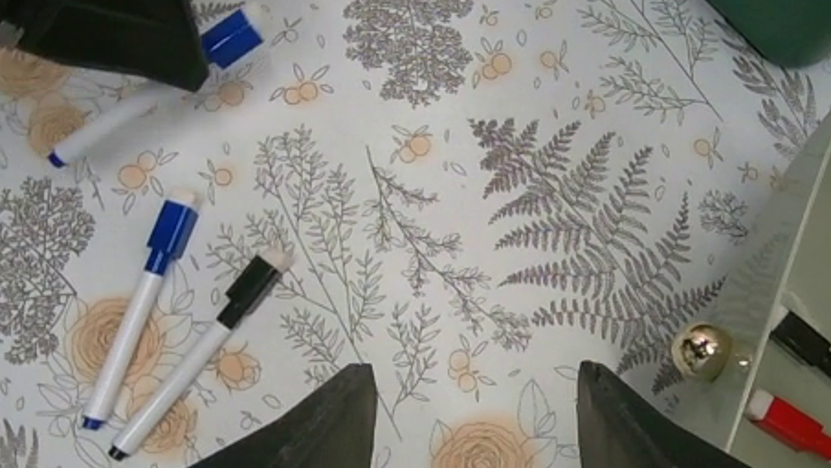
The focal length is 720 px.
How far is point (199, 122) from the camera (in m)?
0.34
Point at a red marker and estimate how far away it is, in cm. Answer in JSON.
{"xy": [767, 410], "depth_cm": 29.6}
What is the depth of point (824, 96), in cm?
36.7
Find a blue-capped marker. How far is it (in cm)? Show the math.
Position in the image: (177, 217)
Edges: (87, 428), (190, 189)
Span in the image = √((190 - 87)² + (428 - 189)²) = 260 px
Real span ≈ 11.4 cm
Distance = focal length · real span / span in the image = 720 · 11.4 / 260 = 31.6 cm
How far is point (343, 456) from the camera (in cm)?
11.7
